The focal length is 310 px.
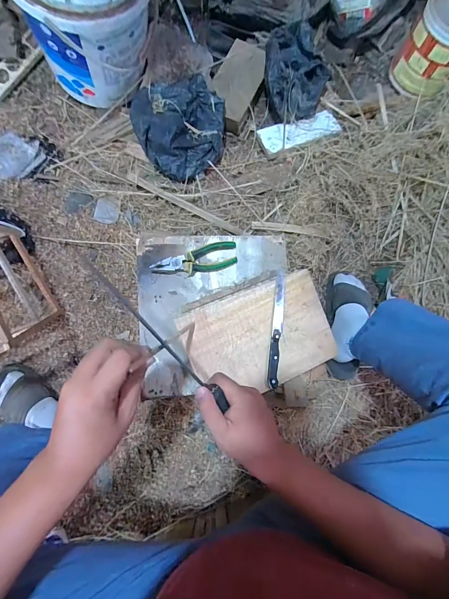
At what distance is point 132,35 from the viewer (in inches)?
26.82

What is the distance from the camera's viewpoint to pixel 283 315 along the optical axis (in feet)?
1.975

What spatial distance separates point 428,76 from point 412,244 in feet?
1.464

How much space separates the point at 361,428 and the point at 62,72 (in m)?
1.166

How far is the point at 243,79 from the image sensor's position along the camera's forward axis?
85.0cm

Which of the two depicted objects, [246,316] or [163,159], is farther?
[163,159]

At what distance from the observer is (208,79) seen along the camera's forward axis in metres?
0.847

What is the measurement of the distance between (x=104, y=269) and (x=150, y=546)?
0.613 metres

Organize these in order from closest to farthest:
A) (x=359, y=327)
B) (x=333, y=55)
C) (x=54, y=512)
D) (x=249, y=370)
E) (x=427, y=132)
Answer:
1. (x=54, y=512)
2. (x=249, y=370)
3. (x=359, y=327)
4. (x=427, y=132)
5. (x=333, y=55)

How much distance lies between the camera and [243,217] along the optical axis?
851 mm

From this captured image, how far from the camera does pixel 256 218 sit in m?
0.847

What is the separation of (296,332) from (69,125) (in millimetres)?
834

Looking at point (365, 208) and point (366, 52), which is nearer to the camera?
point (365, 208)

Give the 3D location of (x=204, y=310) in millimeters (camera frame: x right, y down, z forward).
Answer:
(-38, 20, 573)

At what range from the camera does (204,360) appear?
1.849 ft

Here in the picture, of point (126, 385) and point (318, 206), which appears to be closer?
point (126, 385)

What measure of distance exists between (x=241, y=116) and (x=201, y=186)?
0.716 ft

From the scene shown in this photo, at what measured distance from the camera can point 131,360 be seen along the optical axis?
0.295 meters

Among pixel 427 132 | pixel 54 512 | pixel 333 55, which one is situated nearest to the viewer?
pixel 54 512

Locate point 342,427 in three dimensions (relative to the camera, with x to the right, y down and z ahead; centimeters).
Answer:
(30.3, 32.7, 78.9)

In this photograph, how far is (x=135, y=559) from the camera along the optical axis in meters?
0.414

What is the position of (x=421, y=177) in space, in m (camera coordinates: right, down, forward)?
(0.512, -0.316, 0.797)

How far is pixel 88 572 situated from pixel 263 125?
102.4 cm
